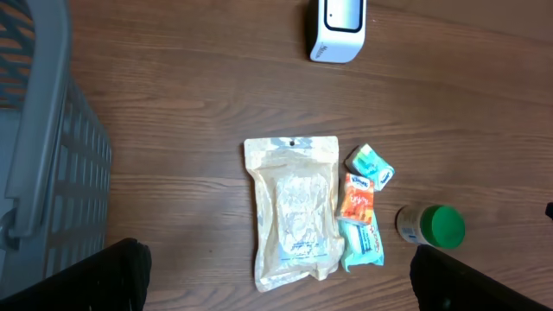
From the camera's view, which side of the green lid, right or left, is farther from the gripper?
right
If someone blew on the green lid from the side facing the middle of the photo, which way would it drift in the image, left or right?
right
